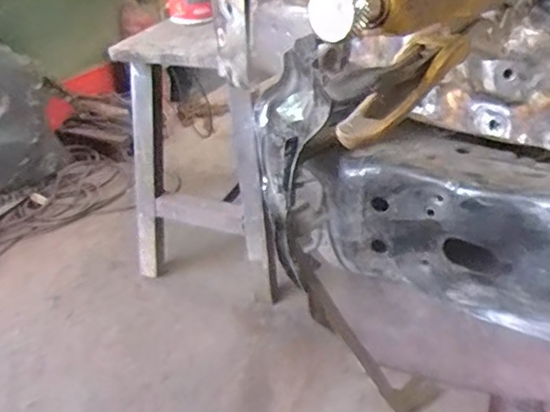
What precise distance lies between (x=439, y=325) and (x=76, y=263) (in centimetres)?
93.9

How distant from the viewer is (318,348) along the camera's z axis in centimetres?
123.1

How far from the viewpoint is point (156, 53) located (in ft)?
3.338

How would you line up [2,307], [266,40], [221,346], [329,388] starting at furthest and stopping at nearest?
[2,307] → [221,346] → [329,388] → [266,40]

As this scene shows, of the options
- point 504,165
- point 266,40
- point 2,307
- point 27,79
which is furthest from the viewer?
point 27,79

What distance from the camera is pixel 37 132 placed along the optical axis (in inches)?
69.18

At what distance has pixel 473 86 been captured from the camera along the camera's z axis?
1.243 feet

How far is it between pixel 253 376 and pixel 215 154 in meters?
0.999

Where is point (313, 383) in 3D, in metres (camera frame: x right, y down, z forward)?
(0.078, 0.360, 1.146)

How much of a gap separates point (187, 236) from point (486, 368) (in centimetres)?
83.3

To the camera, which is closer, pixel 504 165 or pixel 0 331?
pixel 504 165

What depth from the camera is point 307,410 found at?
1.074 metres

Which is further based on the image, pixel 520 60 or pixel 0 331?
pixel 0 331

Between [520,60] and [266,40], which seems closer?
[520,60]

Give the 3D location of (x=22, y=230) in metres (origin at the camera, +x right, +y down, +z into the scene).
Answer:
(-0.719, 0.070, 1.626)

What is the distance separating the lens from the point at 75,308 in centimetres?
137.7

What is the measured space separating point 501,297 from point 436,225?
0.069 meters

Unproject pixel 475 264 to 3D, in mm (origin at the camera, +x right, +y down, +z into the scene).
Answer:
(147, 42, 410)

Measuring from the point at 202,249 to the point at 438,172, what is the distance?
1.187m

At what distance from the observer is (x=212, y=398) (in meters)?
1.121

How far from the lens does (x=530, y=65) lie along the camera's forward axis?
348 mm

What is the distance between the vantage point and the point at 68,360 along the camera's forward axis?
124.0 cm

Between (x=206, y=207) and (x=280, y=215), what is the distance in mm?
800
